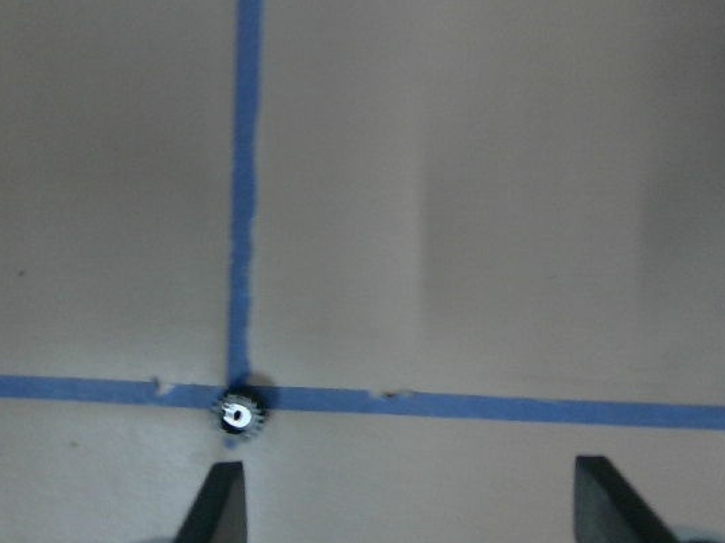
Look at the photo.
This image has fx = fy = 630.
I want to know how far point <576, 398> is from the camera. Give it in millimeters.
Point <576, 398> lies at roughly 254 millimeters from the camera.
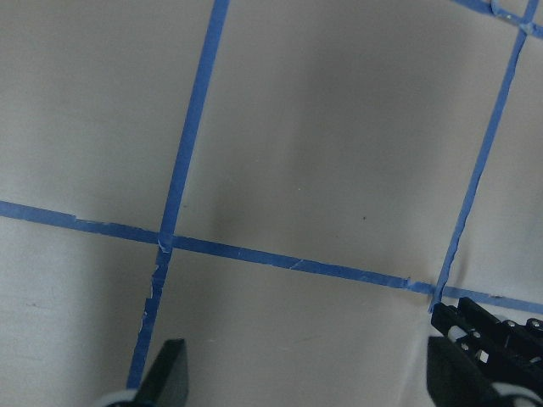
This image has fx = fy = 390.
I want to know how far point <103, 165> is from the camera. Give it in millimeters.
Point <103, 165> lies at roughly 273 millimeters from the camera.
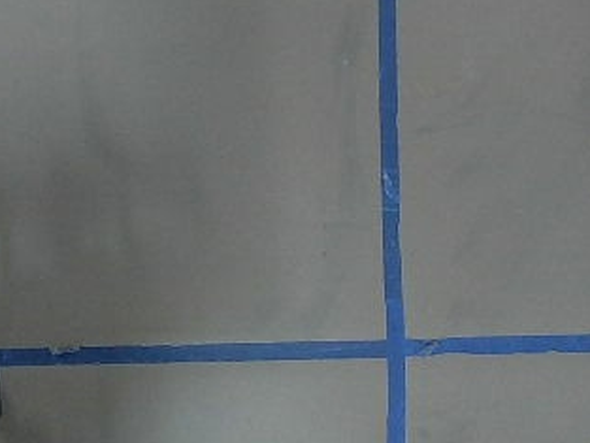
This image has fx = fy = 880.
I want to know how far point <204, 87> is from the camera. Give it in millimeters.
Point <204, 87> lies at roughly 497 millimeters from the camera.
